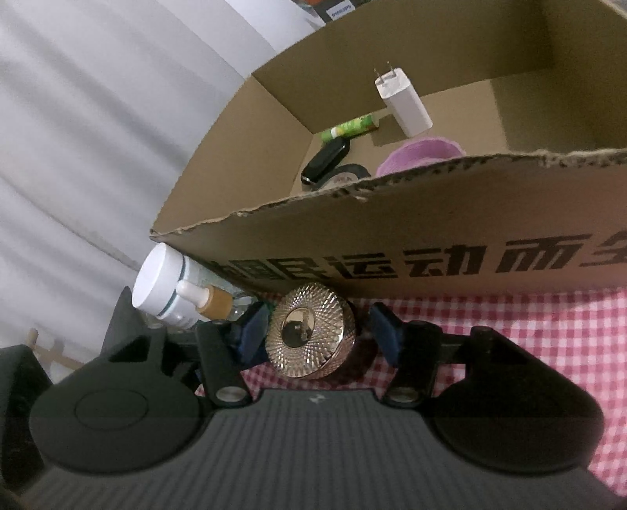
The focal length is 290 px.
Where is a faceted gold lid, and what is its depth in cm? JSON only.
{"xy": [309, 329], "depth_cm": 13.7}
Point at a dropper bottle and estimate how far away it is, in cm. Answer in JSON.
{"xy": [207, 300], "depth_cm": 15.9}
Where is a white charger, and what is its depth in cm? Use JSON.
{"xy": [403, 105], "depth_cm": 20.9}
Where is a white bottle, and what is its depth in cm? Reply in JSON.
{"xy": [160, 283], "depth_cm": 16.5}
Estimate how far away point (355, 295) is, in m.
0.19
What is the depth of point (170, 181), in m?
1.05
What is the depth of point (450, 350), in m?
0.09
